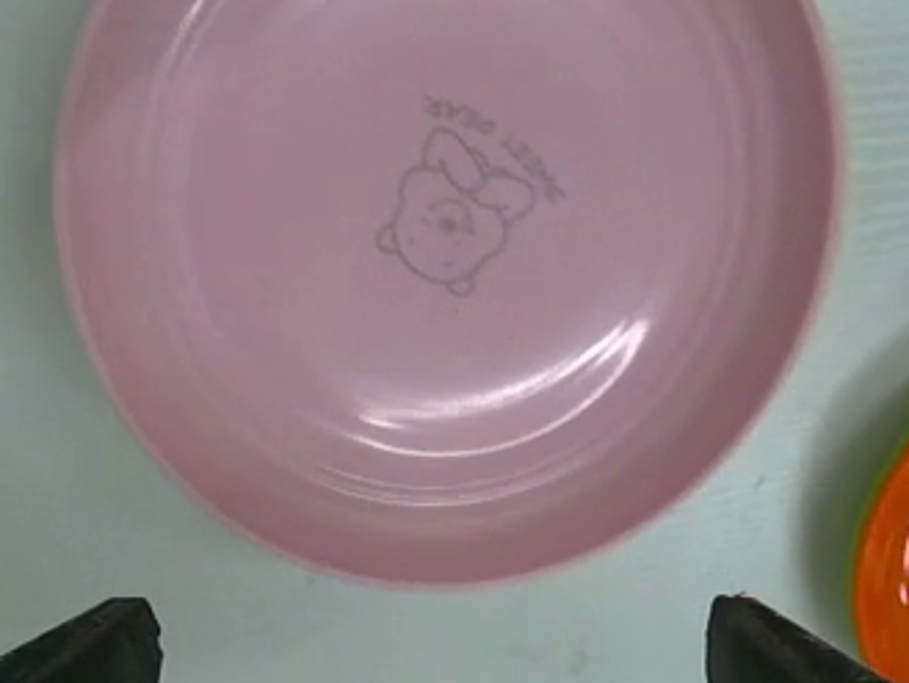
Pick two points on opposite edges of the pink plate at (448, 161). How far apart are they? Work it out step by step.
Real size: about 20.4 cm
Opposite edges: (56, 203), (835, 203)
Size in the image = 835 - 56 = 779 px
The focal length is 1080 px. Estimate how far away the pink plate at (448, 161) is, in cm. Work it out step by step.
Distance = focal length * real size / size in the image = 1080 * 20.4 / 779 = 28.3 cm
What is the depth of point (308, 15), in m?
0.280
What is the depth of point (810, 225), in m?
0.296
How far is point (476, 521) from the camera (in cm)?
31.8
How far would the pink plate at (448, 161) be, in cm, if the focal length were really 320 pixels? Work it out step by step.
Distance = focal length * real size / size in the image = 320 * 20.4 / 779 = 8.4 cm
